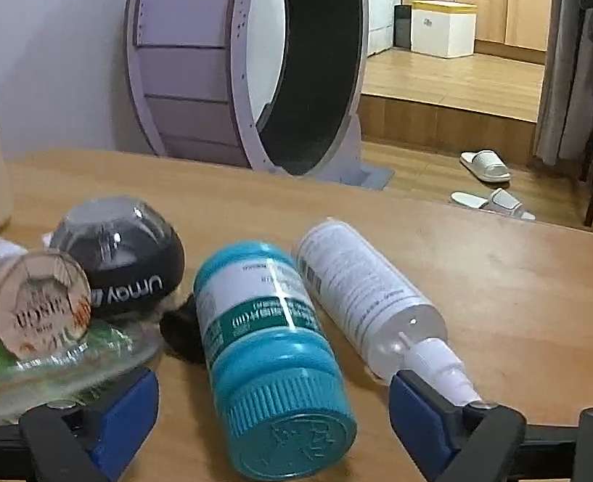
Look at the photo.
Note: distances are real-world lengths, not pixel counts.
**I'm wondering how far the spot at column 7, row 413 is from the spot at column 463, row 311.**
around 22.0 cm

**How far into the scene is the spot at column 463, row 311, counting from the camera?**
around 27.1 cm

**For this image, determine the depth of the spot at column 7, row 413.**
around 18.0 cm

**is the camera less than 48 cm away from the spot at column 238, row 56
(yes/no)**
no

**Could you check which is nearer to the camera, the spot at column 350, row 163 or the spot at column 95, row 98?**
the spot at column 95, row 98

**Where along the depth axis is the spot at column 209, row 46, counting from the camera?**
around 100.6 cm

